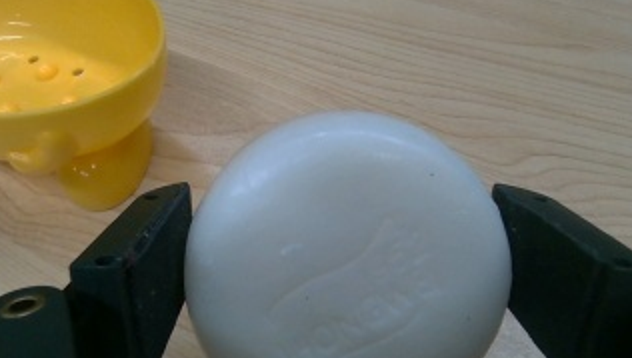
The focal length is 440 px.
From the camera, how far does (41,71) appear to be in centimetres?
15.7

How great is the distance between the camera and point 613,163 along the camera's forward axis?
165mm

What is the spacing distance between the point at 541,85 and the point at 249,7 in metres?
0.140

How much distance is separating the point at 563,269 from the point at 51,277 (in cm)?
14.6

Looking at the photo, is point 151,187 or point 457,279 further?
point 151,187

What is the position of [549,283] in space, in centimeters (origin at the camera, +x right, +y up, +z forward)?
(4.2, -1.9, 7.8)

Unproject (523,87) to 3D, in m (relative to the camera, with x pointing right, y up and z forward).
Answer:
(0.087, 0.039, 0.187)

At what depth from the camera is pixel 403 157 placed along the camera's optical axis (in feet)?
0.249

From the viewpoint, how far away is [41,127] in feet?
0.355

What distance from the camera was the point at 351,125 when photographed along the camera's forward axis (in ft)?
0.260

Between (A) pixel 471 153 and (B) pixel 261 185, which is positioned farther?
(A) pixel 471 153

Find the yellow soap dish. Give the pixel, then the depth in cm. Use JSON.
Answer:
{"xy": [21, 67], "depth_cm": 16.1}

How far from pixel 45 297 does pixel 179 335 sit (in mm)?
66

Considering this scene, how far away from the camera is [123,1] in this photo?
0.481 ft

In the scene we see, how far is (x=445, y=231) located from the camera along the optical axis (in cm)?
7.6

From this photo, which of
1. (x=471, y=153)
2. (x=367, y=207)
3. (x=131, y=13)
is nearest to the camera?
(x=367, y=207)

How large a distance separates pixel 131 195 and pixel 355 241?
110mm

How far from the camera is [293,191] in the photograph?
0.075m

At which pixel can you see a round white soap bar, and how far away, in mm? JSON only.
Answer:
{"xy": [349, 269], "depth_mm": 75}
